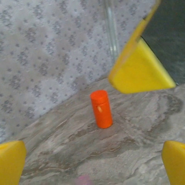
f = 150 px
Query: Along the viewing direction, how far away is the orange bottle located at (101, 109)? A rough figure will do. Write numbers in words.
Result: four hundred thirty-one millimetres
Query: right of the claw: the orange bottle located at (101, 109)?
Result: yes
